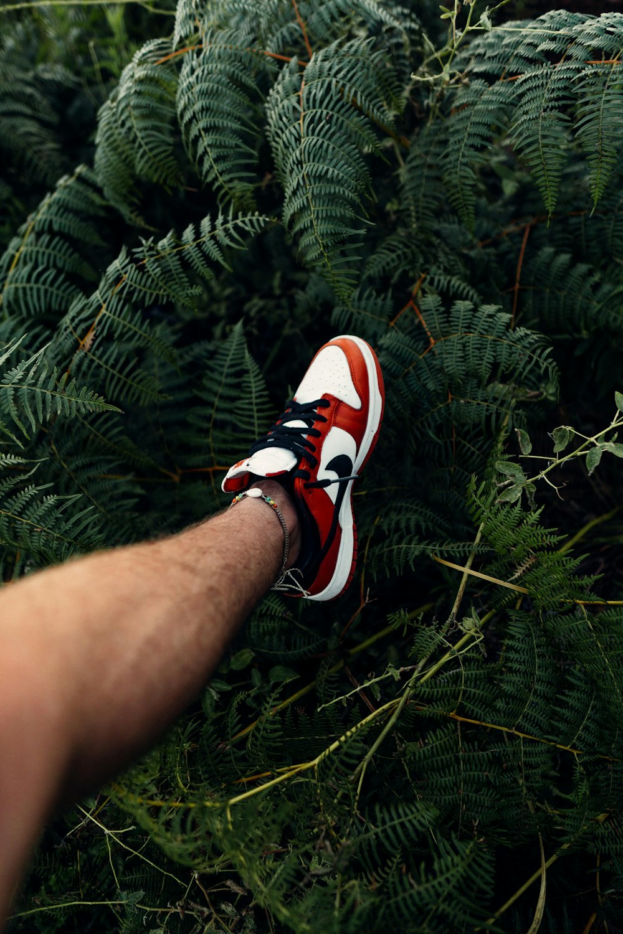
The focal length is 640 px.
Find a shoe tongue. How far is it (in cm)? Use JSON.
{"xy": [263, 463], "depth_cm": 63.0}
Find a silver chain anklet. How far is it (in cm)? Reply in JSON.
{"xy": [280, 517], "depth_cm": 60.8}
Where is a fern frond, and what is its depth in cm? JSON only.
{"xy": [328, 152], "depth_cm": 62.9}
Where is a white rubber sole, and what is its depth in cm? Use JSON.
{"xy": [359, 459], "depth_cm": 70.6}
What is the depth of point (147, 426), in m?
0.770
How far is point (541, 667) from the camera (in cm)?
55.1
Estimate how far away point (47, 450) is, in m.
0.683
